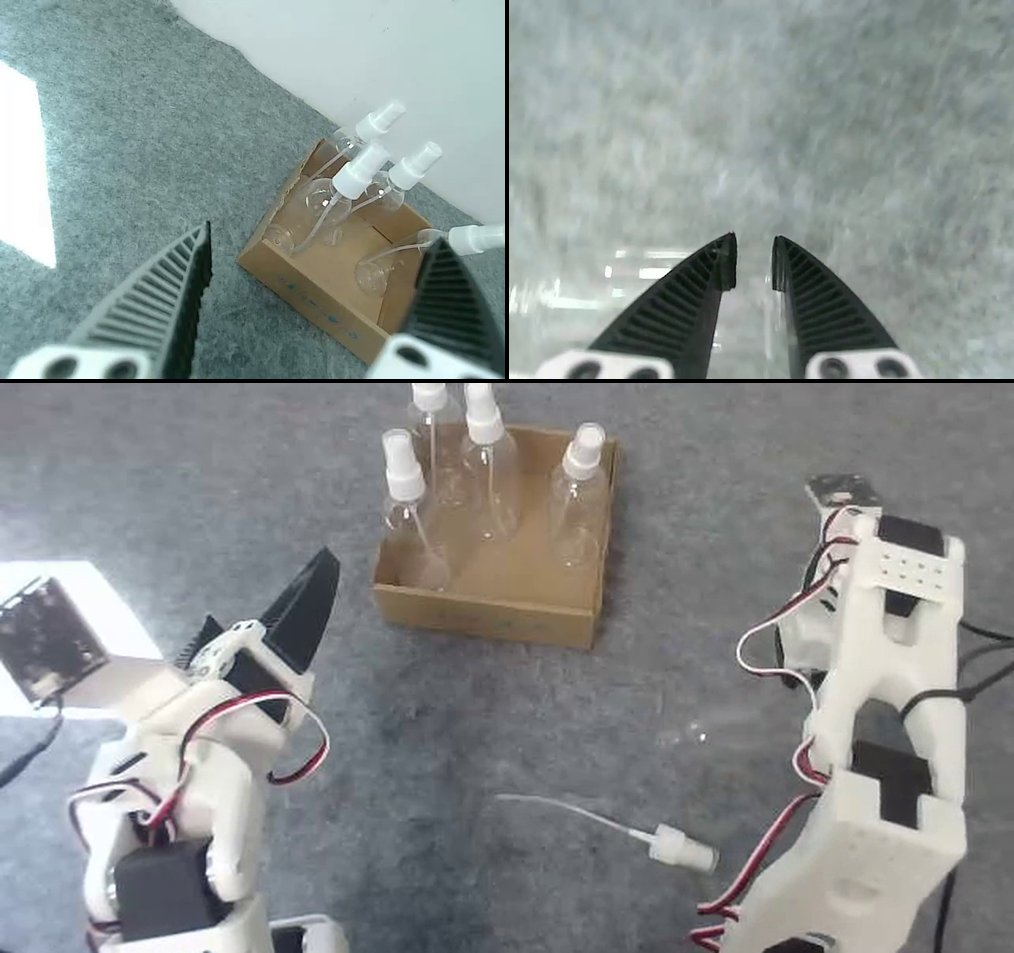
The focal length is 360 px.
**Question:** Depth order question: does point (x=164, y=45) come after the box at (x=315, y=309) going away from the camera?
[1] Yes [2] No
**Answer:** [1] Yes

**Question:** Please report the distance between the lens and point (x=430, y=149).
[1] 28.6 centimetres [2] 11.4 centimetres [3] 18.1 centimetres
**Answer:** [1] 28.6 centimetres

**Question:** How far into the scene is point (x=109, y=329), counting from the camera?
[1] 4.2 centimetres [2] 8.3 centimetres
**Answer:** [2] 8.3 centimetres

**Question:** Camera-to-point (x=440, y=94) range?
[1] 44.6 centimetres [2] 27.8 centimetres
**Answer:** [1] 44.6 centimetres

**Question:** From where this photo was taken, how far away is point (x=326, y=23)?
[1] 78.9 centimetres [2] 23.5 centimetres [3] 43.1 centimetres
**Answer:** [3] 43.1 centimetres

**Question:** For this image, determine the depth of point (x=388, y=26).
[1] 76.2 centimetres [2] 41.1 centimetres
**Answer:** [2] 41.1 centimetres

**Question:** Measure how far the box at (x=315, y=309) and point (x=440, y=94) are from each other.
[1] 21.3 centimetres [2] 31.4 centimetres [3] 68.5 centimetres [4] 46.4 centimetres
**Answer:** [2] 31.4 centimetres

